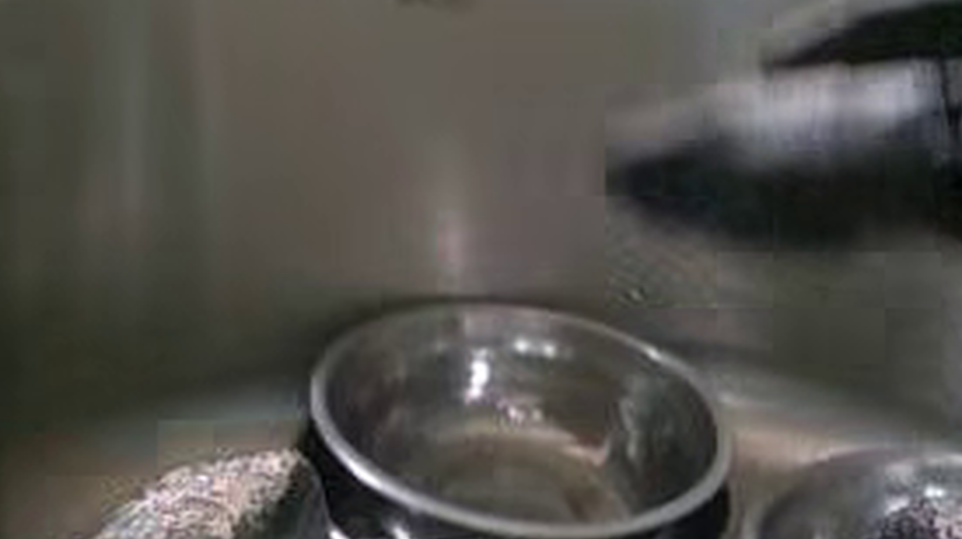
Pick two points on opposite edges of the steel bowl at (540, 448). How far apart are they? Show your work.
Physical size ≈ 15.8 cm
Edges: (308, 389), (725, 495)
Size in the image = √((725 − 308)² + (495 − 389)²) = 430 px
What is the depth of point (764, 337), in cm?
61.3
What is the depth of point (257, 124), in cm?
54.3
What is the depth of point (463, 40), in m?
0.565
